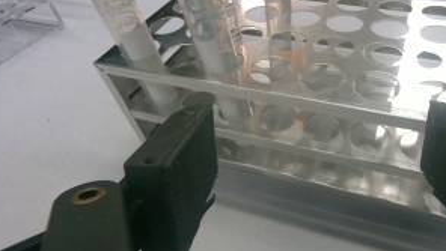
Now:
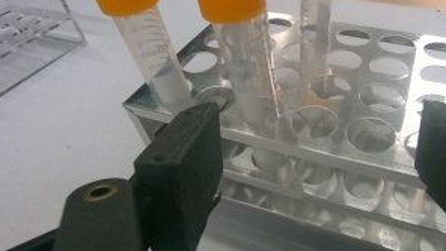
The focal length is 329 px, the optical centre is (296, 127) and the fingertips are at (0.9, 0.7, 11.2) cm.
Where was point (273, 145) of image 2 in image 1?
[234, 90]
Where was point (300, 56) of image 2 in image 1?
[266, 18]
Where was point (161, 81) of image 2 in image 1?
[129, 40]
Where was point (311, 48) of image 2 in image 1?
[277, 12]
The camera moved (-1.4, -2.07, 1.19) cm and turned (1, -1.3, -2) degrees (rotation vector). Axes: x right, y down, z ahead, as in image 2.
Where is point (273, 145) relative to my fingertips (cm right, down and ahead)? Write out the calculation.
Match in image 1: (234, 90)
Lens distortion: small
Corrected for the turn = (234, 90) rotated by (-1, 1.3, 2) degrees = (243, 94)
Parallax in y = 94 − 145 = -51 px
Pixels from centre = 94 − 127 = -33 px
Depth = (focal length × move down − pixels from centre × move ahead) ÷ parallax = (329 × (-2.07) − (-33) × 1.19) ÷ (-51) = (-681.03 − (-39.27)) ÷ (-51) = -641.76 ÷ (-51) = 12.6 cm
Right of the camera = (x − centre x) × depth ÷ focal length = (273 − 296) × 12.6 ÷ 329 = -0.9 cm
Down from the camera = (y − centre y) × depth ÷ focal length = (145 − 127) × 12.6 ÷ 329 = 0.7 cm
Offset = (right, down, depth) − fingertips = (-0.9, 0.7, 12.6) − (0.9, 0.7, 11.2) = (-1.8, 0.0, 1.4) cm
Would the fingertips close on that exact spot? maybe
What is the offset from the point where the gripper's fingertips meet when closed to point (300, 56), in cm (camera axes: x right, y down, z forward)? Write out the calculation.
Match in image 1: (266, 18)
Lens distortion: small
Corrected for the turn = (266, 18) rotated by (-1, 1.3, 2) degrees = (277, 24)
Parallax in y = 24 − 56 = -32 px
Pixels from centre = 24 − 127 = -103 px
Depth = (focal length × move down − pixels from centre × move ahead) ÷ parallax = (329 × (-2.07) − (-103) × 1.19) ÷ (-32) = (-681.03 − (-122.57)) ÷ (-32) = -558.46 ÷ (-32) = 17.5 cm
Right of the camera = (x − centre x) × depth ÷ focal length = (300 − 296) × 17.5 ÷ 329 = 0.2 cm
Down from the camera = (y − centre y) × depth ÷ focal length = (56 − 127) × 17.5 ÷ 329 = -3.8 cm
Offset = (right, down, depth) − fingertips = (0.2, -3.8, 17.5) − (0.9, 0.7, 11.2) = (-0.7, -4.5, 6.3) cm
Would the fingertips close on that exact spot? no
